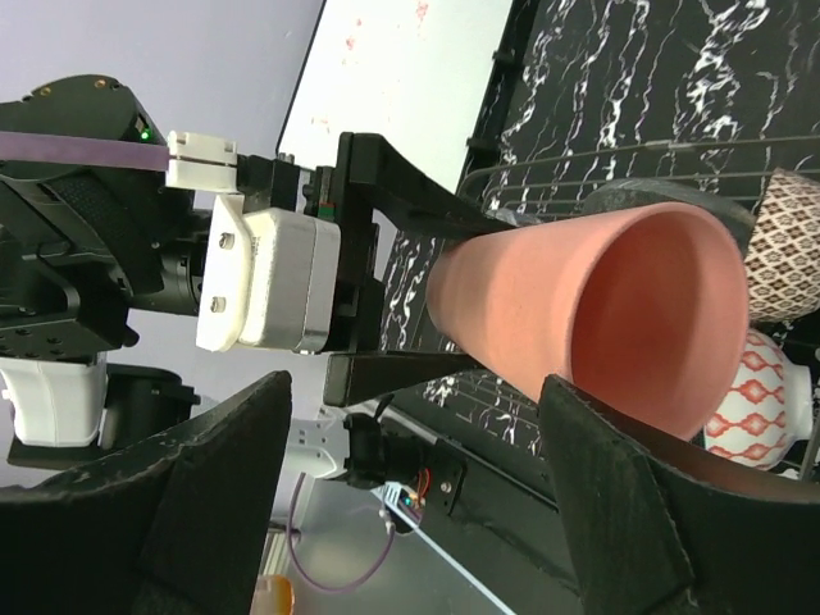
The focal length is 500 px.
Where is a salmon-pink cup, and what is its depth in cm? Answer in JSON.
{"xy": [624, 301], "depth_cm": 21.6}
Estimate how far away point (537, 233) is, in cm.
19.5
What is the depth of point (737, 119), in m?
0.485
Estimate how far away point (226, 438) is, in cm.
9.7
